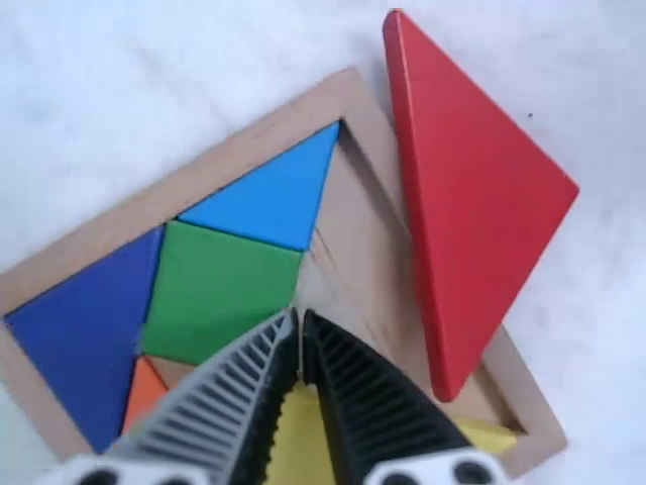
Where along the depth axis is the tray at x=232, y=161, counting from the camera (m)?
Roughly 0.117 m.
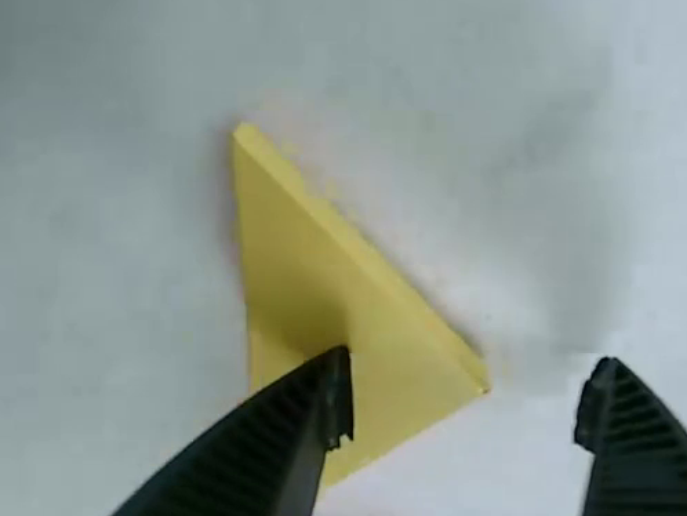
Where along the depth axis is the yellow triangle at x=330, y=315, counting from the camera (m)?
Roughly 0.125 m.
